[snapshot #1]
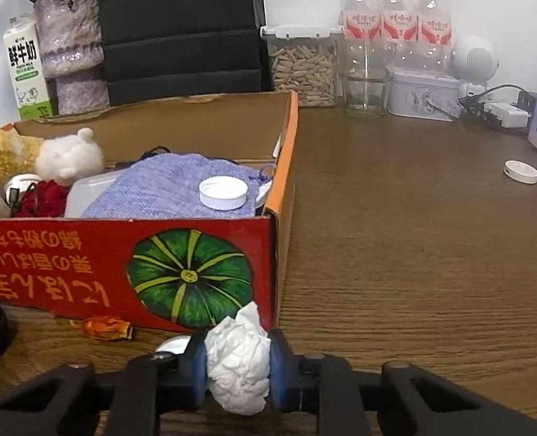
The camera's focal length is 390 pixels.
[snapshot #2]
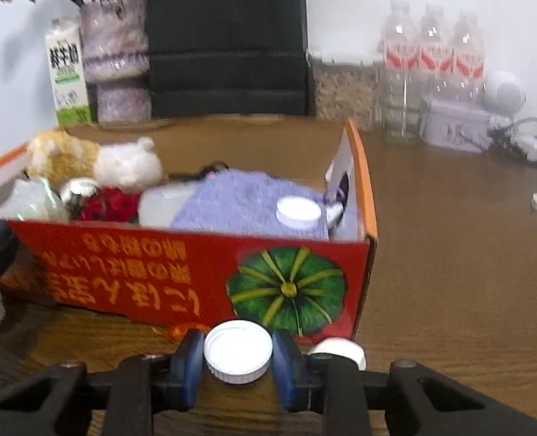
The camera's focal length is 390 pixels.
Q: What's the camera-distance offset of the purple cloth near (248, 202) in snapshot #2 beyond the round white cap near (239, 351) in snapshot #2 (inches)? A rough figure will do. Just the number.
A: 6
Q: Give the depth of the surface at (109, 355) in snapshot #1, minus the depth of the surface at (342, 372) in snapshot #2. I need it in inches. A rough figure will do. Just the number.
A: 4
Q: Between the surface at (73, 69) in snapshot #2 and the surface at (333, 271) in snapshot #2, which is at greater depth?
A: surface at (73, 69) in snapshot #2
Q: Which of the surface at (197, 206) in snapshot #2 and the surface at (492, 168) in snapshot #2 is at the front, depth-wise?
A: surface at (197, 206) in snapshot #2
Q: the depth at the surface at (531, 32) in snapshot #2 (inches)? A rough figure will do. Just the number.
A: 21
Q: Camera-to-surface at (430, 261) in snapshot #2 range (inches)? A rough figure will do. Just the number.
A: 11
